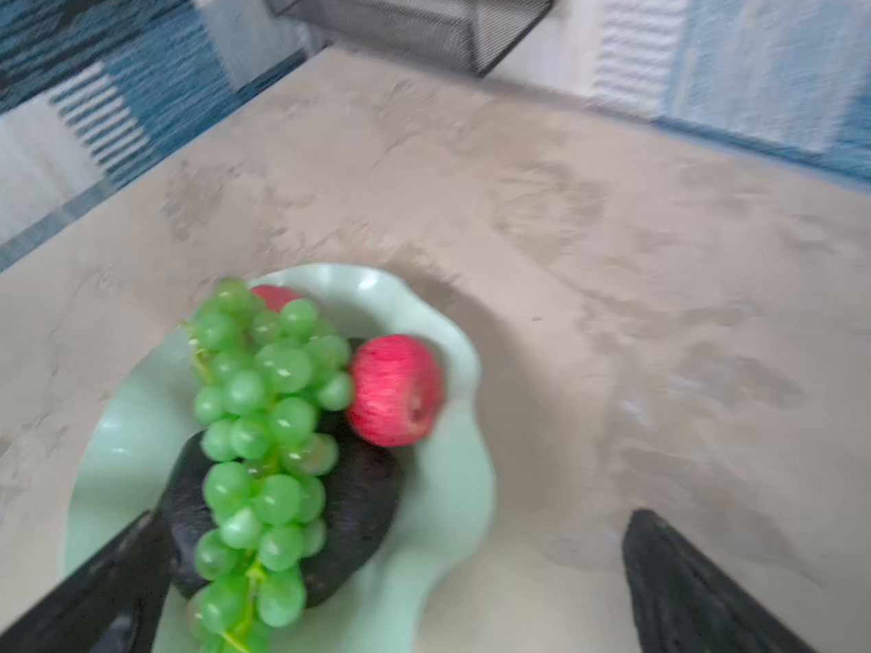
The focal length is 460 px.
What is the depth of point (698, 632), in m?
0.074
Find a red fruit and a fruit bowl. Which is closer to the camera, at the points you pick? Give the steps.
Red fruit: at (394, 369), depth: about 24.4 cm
Fruit bowl: at (344, 651), depth: about 20.3 cm
Depths: 20.3 < 24.4
Closer: fruit bowl
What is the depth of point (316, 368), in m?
0.225
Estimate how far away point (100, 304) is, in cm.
43.3
